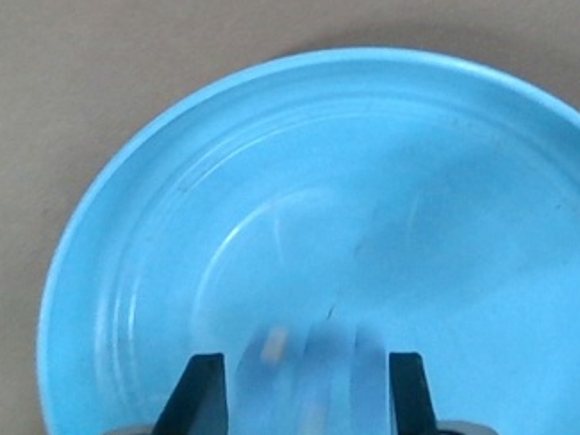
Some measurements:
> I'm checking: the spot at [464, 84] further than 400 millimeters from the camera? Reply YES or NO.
NO
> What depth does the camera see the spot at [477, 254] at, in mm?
213 millimeters
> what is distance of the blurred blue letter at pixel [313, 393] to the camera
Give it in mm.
235 millimeters
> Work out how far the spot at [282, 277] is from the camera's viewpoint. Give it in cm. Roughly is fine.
22 centimeters
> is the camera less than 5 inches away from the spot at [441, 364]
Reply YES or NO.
NO
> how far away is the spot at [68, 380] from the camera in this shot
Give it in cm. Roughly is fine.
23 centimeters
